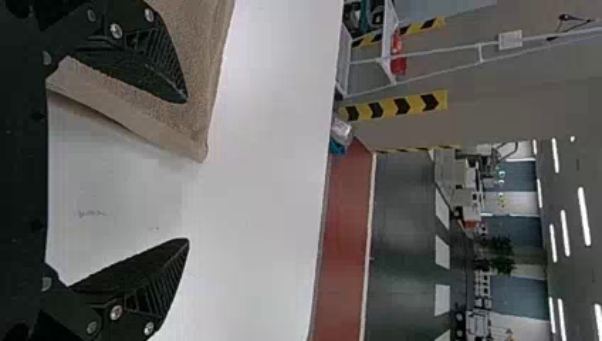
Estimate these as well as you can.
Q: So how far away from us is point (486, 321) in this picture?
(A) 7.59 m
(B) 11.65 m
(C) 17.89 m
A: (A) 7.59 m
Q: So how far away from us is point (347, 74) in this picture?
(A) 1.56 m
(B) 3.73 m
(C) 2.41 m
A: (C) 2.41 m
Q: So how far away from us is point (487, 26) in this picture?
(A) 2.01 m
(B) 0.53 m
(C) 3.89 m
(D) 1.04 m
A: (A) 2.01 m
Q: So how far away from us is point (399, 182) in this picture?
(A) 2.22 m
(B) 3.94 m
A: (B) 3.94 m
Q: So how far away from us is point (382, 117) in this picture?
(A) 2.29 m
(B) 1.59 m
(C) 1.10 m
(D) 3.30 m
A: (A) 2.29 m
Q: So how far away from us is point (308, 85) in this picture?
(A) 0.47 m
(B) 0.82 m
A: (A) 0.47 m
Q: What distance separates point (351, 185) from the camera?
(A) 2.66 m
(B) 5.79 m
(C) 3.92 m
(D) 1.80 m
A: (A) 2.66 m
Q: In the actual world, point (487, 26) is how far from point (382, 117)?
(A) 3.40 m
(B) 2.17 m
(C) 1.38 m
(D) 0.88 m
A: (D) 0.88 m
